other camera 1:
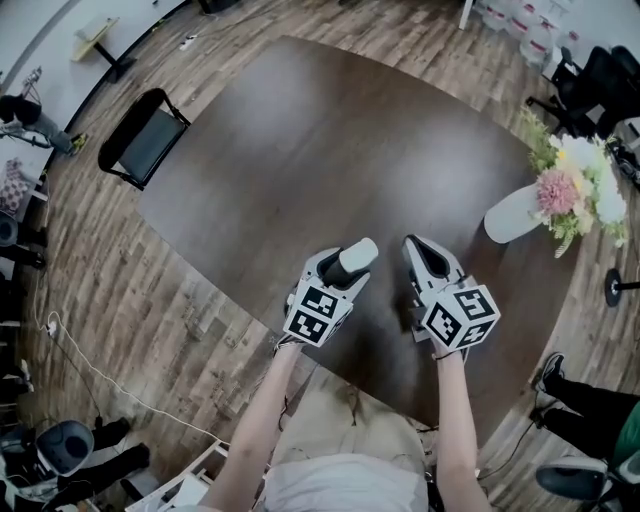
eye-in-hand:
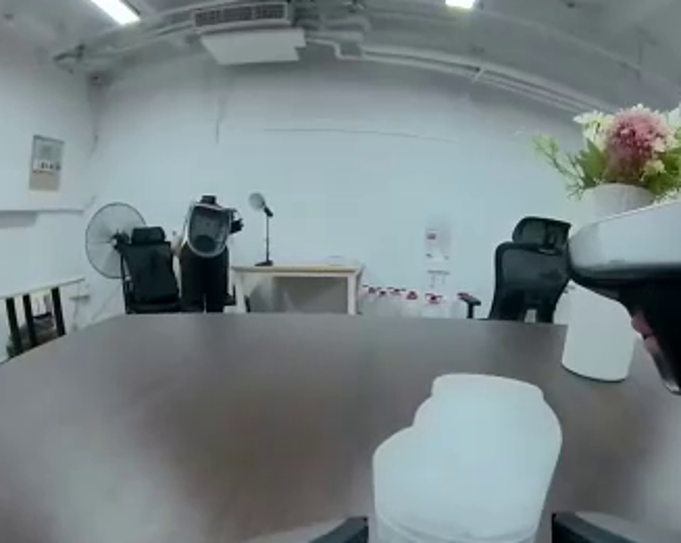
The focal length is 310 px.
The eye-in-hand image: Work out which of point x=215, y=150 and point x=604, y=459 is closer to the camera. Point x=604, y=459
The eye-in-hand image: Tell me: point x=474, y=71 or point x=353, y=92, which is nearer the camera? Point x=474, y=71
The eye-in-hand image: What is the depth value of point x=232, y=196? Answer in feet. 11.0 feet
